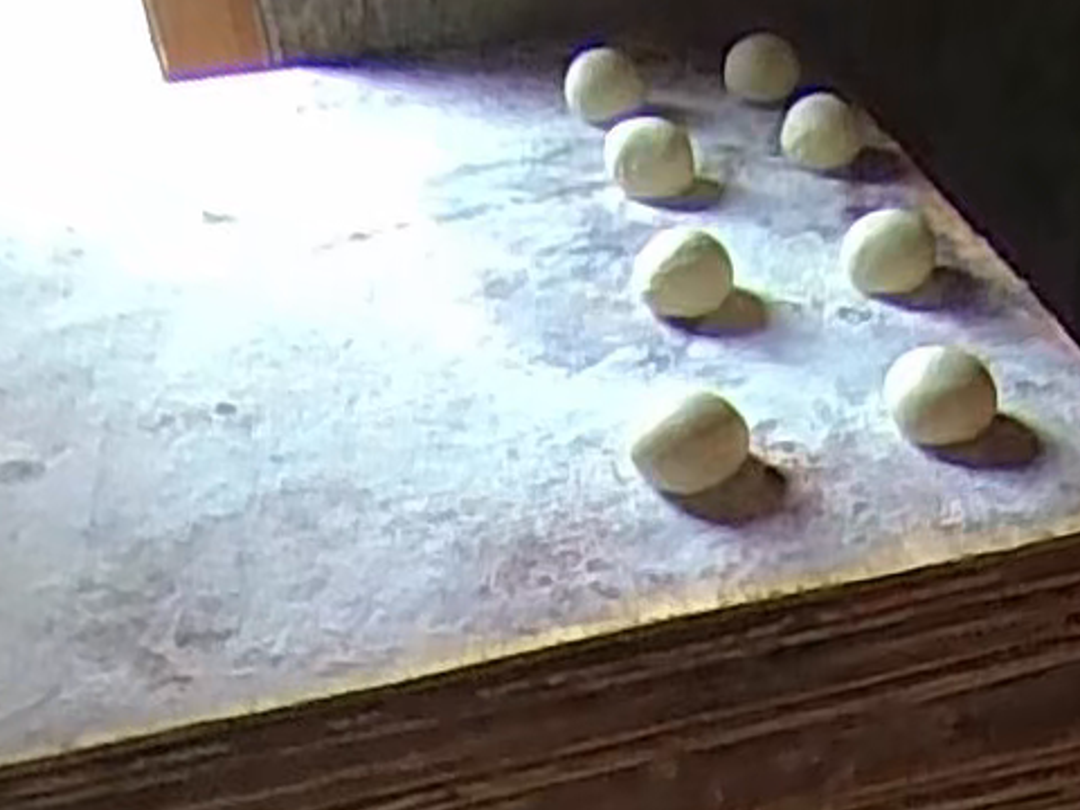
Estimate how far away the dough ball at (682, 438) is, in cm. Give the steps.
Opposite edges: (645, 482), (739, 410)
True span ≈ 3.5 cm
Apparent span = √((739 − 645)² + (482 − 410)²) = 118 px
Focal length ≈ 1470 px
Depth = focal length × true span ÷ apparent span = 1470 × 3.5 ÷ 118 = 43.6 cm
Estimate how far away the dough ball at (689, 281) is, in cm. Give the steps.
Opposite edges: (633, 275), (734, 275)
True span ≈ 3.5 cm
Apparent span = 734 − 633 = 101 px
Depth = focal length × true span ÷ apparent span = 1470 × 3.5 ÷ 101 = 50.9 cm
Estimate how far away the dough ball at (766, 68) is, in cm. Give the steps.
Opposite edges: (722, 68), (800, 68)
True span ≈ 3.5 cm
Apparent span = 800 − 722 = 78 px
Depth = focal length × true span ÷ apparent span = 1470 × 3.5 ÷ 78 = 66.0 cm
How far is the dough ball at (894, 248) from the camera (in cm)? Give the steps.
Opposite edges: (840, 254), (936, 254)
True span ≈ 3.4 cm
Apparent span = 936 − 840 = 96 px
Depth = focal length × true span ÷ apparent span = 1470 × 3.4 ÷ 96 = 52.1 cm
